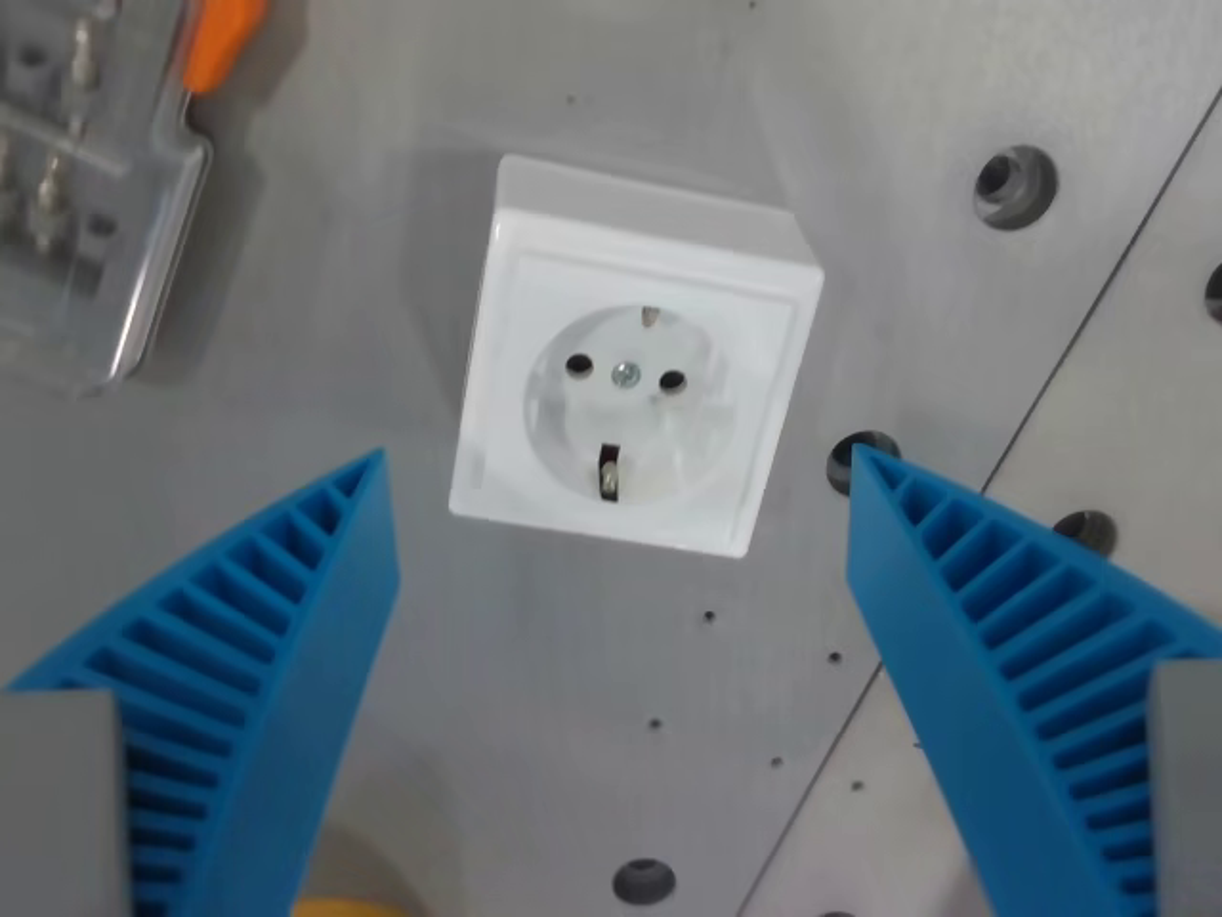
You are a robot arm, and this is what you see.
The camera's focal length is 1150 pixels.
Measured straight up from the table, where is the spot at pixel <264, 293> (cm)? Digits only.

0.0

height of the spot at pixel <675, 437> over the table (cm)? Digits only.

4.0

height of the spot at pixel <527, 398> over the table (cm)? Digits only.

4.9

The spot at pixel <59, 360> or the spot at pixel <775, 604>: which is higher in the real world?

spot at pixel <59, 360>

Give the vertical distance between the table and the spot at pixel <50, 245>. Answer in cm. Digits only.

2.1

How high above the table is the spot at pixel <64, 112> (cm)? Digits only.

1.9

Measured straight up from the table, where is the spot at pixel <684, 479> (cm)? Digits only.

4.9

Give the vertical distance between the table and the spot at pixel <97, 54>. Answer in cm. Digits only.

1.9

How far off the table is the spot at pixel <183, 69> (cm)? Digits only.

1.8

